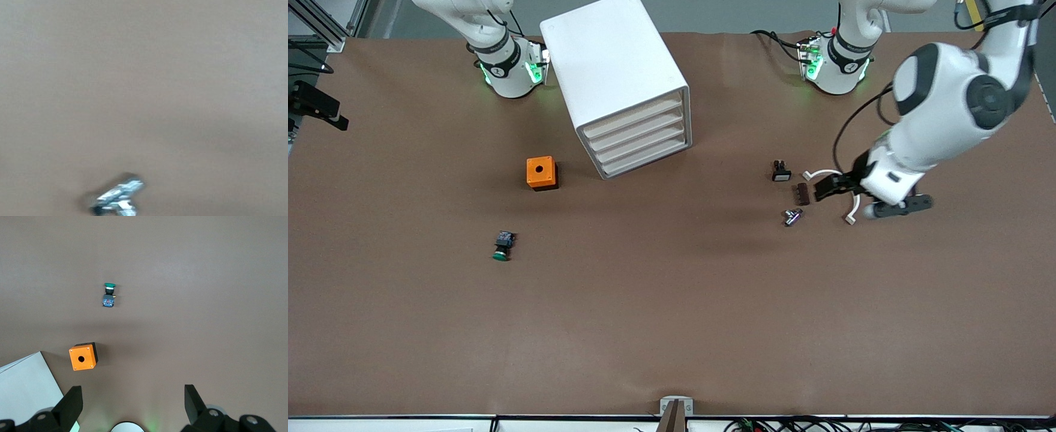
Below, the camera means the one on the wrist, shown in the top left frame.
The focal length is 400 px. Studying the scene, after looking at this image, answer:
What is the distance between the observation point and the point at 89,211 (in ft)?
1.398

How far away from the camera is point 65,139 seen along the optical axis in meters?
0.415

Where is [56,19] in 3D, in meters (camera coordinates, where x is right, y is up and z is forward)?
(-0.084, 0.084, 0.401)

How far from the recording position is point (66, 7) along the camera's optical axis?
1.316 ft

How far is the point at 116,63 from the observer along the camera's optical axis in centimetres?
41.3

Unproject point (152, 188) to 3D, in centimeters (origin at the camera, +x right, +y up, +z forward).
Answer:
(0.9, -8.9, 43.2)

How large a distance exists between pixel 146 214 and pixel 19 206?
0.446 ft

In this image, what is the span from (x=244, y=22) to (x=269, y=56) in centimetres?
4.6

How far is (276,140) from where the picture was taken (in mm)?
444

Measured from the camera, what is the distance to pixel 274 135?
44.3 centimetres

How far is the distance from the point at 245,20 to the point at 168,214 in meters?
0.223

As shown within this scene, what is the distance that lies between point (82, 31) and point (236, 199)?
247 millimetres

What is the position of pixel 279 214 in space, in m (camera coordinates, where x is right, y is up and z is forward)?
(0.160, -0.126, 0.456)

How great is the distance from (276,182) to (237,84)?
0.124 m

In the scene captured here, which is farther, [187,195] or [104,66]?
[187,195]

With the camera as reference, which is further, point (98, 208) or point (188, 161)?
point (188, 161)

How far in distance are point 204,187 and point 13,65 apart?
237mm

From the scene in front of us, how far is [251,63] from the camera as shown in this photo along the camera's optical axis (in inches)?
16.95

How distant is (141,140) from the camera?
0.425 m

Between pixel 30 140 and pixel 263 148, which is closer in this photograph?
pixel 30 140

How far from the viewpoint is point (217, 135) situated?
17.13 inches
